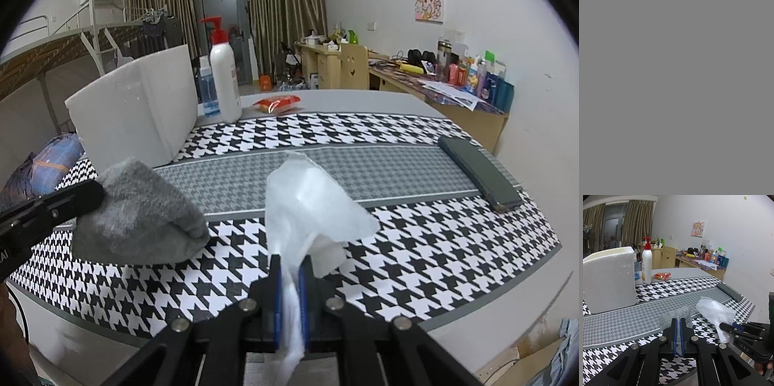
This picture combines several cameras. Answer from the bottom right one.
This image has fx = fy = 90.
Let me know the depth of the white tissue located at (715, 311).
roughly 21.6 centimeters
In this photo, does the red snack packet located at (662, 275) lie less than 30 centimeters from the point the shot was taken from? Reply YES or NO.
NO
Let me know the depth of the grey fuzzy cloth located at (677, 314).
roughly 12.9 centimeters
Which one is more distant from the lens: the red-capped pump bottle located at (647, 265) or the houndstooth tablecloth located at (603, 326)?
the red-capped pump bottle
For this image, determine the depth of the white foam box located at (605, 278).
roughly 16.5 centimeters
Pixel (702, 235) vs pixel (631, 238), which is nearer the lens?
pixel (702, 235)
